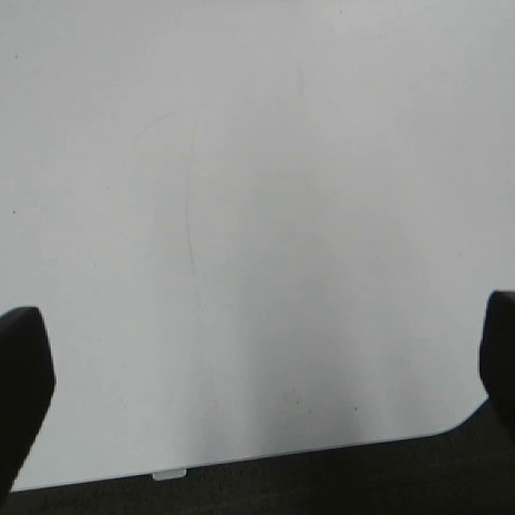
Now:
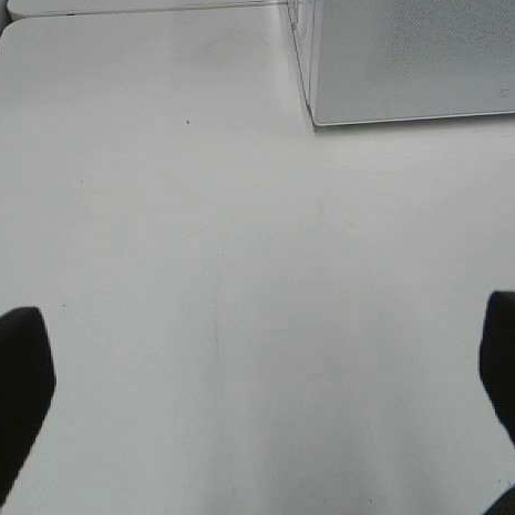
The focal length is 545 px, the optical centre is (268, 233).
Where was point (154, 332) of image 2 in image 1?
[120, 240]
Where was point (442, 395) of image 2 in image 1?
[432, 299]
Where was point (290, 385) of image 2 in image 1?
[272, 294]
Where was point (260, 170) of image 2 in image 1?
[231, 39]
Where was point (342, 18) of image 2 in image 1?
out of view
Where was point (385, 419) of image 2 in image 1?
[372, 325]
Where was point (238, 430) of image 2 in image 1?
[218, 342]
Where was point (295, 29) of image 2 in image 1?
out of view
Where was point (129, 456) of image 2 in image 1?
[104, 374]
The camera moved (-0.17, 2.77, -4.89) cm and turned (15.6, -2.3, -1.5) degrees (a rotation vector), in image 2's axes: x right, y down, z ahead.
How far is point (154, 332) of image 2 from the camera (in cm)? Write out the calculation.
In image 1: (120, 240)
Lens distortion: small
Corrected for the turn = (120, 240) rotated by (-15.6, 2.3, 1.5) degrees = (136, 388)
Parallax in y = 388 − 332 = 56 px
Pixels from centre = 388 − 233 = 155 px
Depth = (focal length × move down − pixels from centre × move ahead) ÷ parallax = (545 × 2.77 − 155 × (-4.89)) ÷ 56 = (1509.65 − (-757.95)) ÷ 56 = 2267.6 ÷ 56 = 40.5 cm
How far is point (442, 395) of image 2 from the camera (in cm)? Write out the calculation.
In image 1: (432, 299)
Lens distortion: small
Corrected for the turn = (432, 299) rotated by (-15.6, 2.3, 1.5) degrees = (466, 466)
Parallax in y = 466 − 395 = 71 px
Pixels from centre = 466 − 233 = 233 px
Depth = (focal length × move down − pixels from centre × move ahead) ÷ parallax = (545 × 2.77 − 233 × (-4.89)) ÷ 71 = (1509.65 − (-1139.37)) ÷ 71 = 2649.02 ÷ 71 = 37.3 cm
